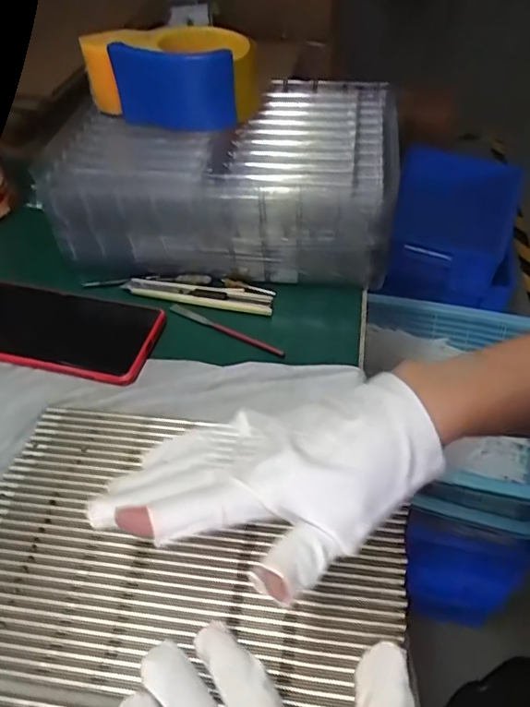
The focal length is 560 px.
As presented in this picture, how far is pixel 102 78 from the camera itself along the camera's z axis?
45.8 cm

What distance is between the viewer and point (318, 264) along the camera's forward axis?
1.492ft

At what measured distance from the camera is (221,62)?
42.2cm

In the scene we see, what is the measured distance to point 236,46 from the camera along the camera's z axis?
44.9 cm

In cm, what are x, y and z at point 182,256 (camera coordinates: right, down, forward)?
(-6.9, -8.1, 46.8)

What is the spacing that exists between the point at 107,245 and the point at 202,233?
0.08 meters

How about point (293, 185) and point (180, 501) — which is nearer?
point (180, 501)

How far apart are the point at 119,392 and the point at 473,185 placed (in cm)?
116.9

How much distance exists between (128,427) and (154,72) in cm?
27.7

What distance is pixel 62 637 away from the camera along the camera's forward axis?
0.30 m

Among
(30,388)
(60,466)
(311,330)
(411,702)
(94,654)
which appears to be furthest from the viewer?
(311,330)

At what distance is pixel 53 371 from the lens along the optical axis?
0.42 metres

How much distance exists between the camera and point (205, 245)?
1.514 ft

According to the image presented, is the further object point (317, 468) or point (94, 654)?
point (94, 654)

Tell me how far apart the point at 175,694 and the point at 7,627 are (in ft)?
0.36

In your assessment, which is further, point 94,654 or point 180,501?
point 94,654

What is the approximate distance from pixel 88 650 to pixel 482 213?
130.5 cm

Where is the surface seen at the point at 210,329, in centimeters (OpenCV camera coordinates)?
(-4.4, -1.9, 45.0)

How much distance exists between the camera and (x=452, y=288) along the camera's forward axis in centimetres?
128.4

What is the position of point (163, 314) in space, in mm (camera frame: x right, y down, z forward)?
(-81, -31, 450)

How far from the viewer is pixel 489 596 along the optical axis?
34.38 inches

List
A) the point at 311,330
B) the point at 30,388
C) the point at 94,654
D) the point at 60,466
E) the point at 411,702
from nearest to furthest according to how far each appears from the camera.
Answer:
1. the point at 411,702
2. the point at 94,654
3. the point at 60,466
4. the point at 30,388
5. the point at 311,330

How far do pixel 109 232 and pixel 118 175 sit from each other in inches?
1.85
